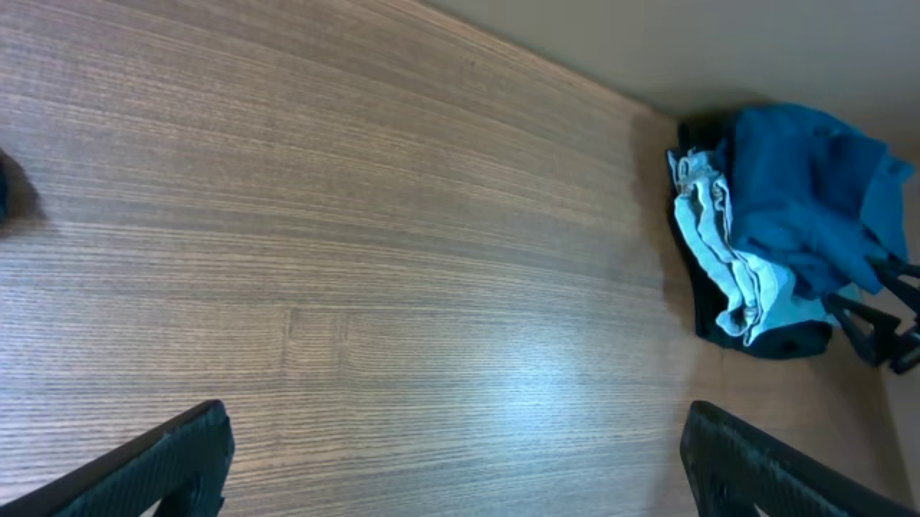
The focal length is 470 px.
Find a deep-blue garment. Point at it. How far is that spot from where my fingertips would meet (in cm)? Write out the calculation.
Where the fingertips would meet: at (456, 424), depth ≈ 9.5 cm
Deep-blue garment: at (820, 177), depth ≈ 50.2 cm
Ahead = object depth - fingertip depth = 50.2 - 9.5 = 40.7 cm
Right of the fingertips ≈ 39.2 cm
Down from the fingertips ≈ -12.3 cm
Distance = sqrt(ahead^2 + right^2 + down^2) = sqrt(40.7^2 + 39.2^2 + (-12.3)^2) = 57.8 cm
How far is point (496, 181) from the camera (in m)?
0.411
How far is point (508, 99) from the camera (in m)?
0.443
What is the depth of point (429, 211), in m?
0.366
